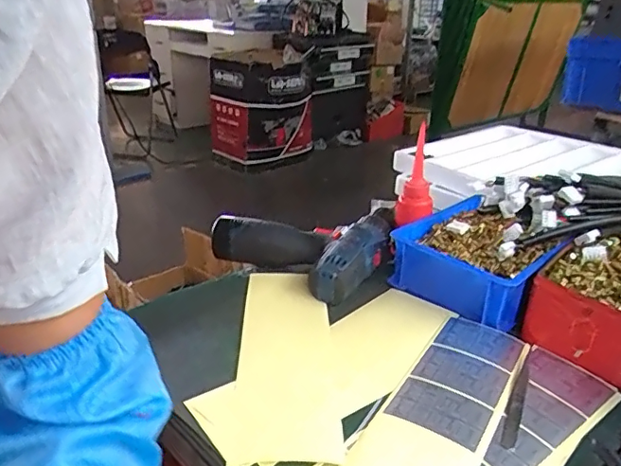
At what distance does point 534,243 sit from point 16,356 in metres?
0.495

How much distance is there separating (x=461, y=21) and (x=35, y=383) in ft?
6.638

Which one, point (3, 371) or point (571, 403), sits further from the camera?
point (571, 403)

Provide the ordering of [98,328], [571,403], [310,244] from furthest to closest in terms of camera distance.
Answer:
[310,244], [571,403], [98,328]

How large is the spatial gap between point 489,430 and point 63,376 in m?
0.315

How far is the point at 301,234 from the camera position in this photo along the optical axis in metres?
0.628

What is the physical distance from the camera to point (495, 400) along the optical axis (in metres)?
0.446

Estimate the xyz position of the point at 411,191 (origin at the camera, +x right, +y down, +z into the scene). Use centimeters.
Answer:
(12.1, -4.9, 64.0)

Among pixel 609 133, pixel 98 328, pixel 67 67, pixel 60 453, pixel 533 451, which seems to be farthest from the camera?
pixel 609 133

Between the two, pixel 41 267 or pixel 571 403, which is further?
pixel 571 403

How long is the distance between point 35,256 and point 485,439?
341 millimetres

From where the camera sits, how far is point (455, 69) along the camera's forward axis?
6.492ft

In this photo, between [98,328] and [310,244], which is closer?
[98,328]

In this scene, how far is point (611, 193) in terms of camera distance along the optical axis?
598 mm

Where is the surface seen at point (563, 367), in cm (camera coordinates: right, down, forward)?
(23.4, 12.4, 49.4)

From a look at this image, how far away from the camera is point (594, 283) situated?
0.517 m

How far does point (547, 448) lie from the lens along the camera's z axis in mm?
406

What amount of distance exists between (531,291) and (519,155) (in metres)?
0.627

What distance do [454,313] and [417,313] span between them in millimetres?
39

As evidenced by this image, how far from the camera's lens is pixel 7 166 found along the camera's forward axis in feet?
0.713

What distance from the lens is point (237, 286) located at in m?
0.620

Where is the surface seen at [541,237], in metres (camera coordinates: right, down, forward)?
(0.252, 0.005, 0.581)

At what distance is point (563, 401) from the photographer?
0.456 m
